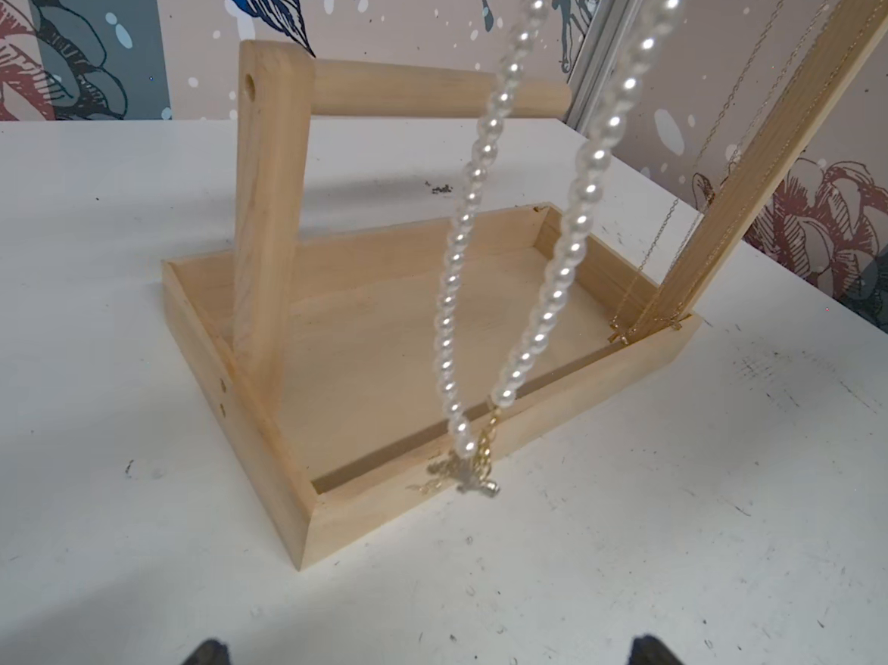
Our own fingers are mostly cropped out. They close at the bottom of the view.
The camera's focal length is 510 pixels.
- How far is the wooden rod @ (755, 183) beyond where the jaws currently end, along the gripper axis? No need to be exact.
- Still 24 cm.
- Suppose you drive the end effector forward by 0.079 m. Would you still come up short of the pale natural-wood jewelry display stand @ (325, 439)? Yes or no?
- yes
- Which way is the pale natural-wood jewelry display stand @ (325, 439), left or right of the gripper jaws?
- Left, judging by the image.
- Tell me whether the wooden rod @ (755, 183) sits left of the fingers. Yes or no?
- no
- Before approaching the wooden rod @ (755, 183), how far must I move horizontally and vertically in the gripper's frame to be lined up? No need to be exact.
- In the gripper's frame, pointing the fingers straight at the wooden rod @ (755, 183) calls for a shift of 18 cm to the right and 5 cm up.
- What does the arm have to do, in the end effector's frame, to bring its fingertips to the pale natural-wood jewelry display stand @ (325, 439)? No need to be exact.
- Go 5 cm to the left, 5 cm down and 14 cm forward.
